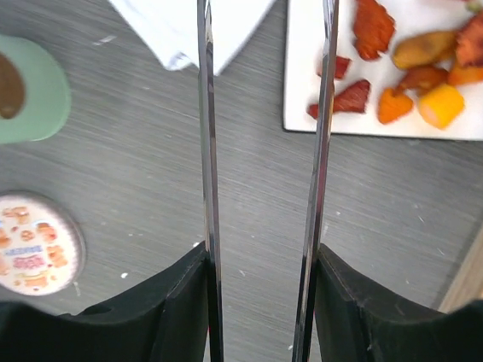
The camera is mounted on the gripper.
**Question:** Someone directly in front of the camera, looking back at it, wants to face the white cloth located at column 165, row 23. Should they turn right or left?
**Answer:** Right

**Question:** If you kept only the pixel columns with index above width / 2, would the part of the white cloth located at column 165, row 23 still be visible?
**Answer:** No

